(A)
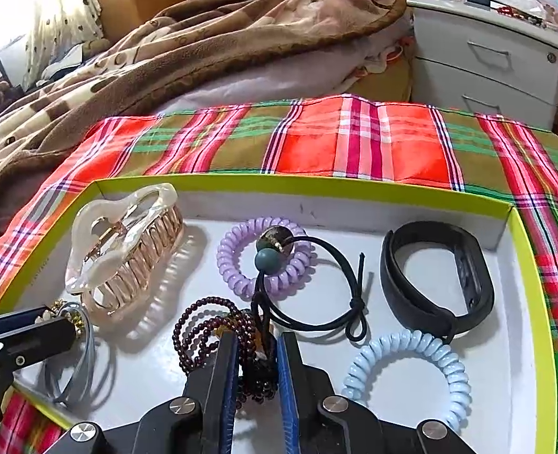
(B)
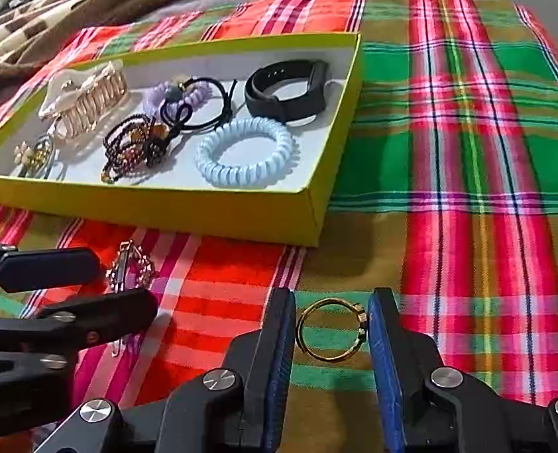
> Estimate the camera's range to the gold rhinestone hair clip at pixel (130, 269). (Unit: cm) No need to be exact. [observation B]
approx. 19 centimetres
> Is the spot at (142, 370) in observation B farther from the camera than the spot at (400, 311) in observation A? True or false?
true
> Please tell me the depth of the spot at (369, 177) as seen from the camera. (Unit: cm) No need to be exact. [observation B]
approx. 20 centimetres
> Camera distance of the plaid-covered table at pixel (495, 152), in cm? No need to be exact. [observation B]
approx. 19 centimetres
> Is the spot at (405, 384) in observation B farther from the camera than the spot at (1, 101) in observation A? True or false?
false
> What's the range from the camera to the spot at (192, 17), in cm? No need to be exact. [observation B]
approx. 42 centimetres
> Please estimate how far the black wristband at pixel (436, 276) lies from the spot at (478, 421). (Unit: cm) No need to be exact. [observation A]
approx. 8 centimetres
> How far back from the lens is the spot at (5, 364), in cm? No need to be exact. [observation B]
approx. 9 centimetres
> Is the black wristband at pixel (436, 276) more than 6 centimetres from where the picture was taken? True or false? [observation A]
true
